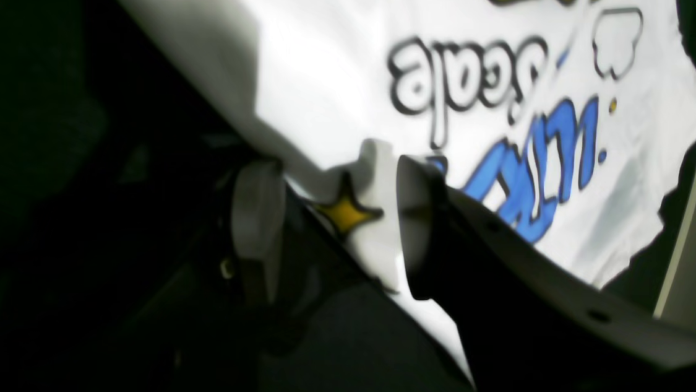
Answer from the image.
Would you say point 445,131 or point 498,258 is farther from the camera?
Point 445,131 lies farther out.
From the camera, how far is point 489,156 (cm)?
Close to 18.5cm.
Report the depth difference of point 688,127 with respect to point 81,5. Report lengths in cm.
Just about 26.0cm.
At what distance from the camera does point 34,171 appear (cm)?
9.2cm.
What is the depth value of point 602,182 (cm)?
27.2cm or so.
distance from point 34,171 to point 445,131 (cm)?
Looks like 15.3cm.
Point 688,127 and point 498,258: distance (cm)?
I'd say 42.5cm.
